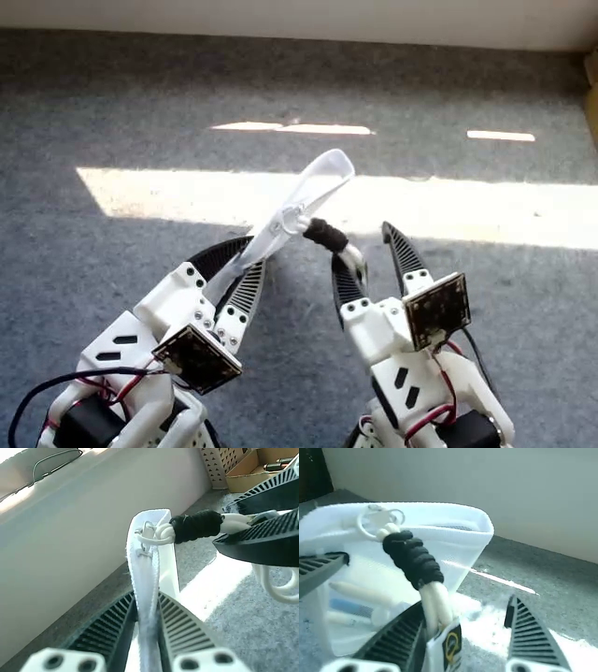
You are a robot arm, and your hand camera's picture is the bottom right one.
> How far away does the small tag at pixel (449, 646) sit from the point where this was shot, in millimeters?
101 mm.
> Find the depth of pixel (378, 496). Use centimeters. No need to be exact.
65 cm.
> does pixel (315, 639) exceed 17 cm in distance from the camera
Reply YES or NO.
YES.
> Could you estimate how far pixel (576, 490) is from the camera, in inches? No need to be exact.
16 in.
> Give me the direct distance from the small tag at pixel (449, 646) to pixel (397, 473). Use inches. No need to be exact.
22 in.
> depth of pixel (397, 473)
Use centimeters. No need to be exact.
57 cm.
